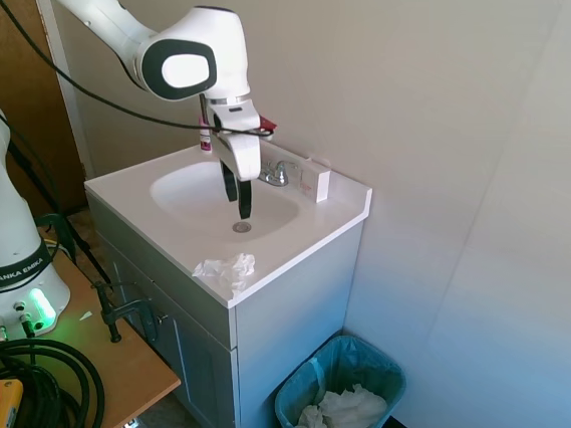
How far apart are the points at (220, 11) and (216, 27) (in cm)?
2.4
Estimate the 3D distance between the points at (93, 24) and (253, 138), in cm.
29.3
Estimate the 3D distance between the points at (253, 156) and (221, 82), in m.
0.126
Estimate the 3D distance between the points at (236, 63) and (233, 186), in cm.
25.2
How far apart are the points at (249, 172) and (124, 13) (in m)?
0.313
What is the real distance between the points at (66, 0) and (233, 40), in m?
0.237
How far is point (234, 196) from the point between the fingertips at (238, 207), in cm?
4.1
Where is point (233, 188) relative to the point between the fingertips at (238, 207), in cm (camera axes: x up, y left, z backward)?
4.0, 1.3, -2.2
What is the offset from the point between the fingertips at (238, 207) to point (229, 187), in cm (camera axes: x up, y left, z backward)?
4.2, 2.0, -1.7
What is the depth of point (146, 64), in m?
0.567
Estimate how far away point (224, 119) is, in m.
0.622
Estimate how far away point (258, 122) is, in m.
0.636
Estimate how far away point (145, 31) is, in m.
0.641
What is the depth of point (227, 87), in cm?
63.8
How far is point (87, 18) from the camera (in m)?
0.591
